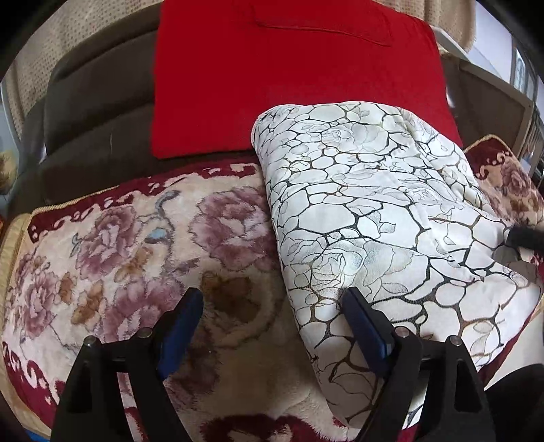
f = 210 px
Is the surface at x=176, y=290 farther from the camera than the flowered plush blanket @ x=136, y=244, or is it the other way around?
Of the surface at x=176, y=290 and the flowered plush blanket @ x=136, y=244, the one with the larger depth is the flowered plush blanket @ x=136, y=244.

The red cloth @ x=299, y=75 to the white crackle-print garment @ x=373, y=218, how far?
The red cloth @ x=299, y=75 and the white crackle-print garment @ x=373, y=218 sit about 34.8 cm from each other.

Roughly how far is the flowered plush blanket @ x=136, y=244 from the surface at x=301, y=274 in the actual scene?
A string stretched from the flowered plush blanket @ x=136, y=244 to the surface at x=301, y=274 would measure 20.1 cm.

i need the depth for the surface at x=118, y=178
Relative to the camera, the surface at x=118, y=178 sits at a depth of 32.5 cm.

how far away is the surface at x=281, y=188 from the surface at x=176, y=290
Measured in 3D, the distance from the surface at x=176, y=290 to the surface at x=281, y=188 is 13.4 cm.

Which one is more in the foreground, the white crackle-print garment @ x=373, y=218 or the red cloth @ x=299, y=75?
Of the two, the white crackle-print garment @ x=373, y=218 and the red cloth @ x=299, y=75, the one nearest the camera is the white crackle-print garment.

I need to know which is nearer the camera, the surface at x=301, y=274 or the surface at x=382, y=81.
In the comparison between the surface at x=301, y=274 and the surface at x=382, y=81, the closer to the camera is the surface at x=301, y=274.

